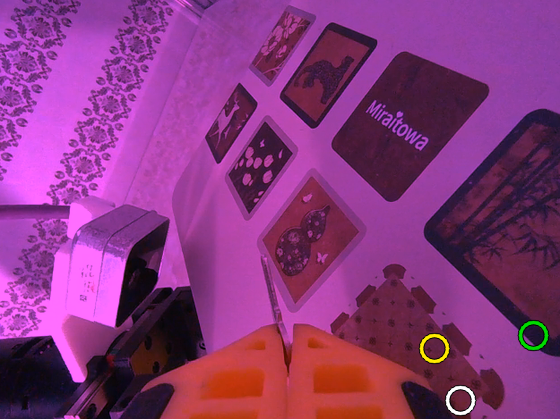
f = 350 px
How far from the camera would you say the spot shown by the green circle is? Around 6.6 cm
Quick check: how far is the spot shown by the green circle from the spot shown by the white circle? Around 2.0 cm
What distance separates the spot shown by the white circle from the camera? Around 7.2 cm
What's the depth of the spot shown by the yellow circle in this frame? Around 7.9 cm
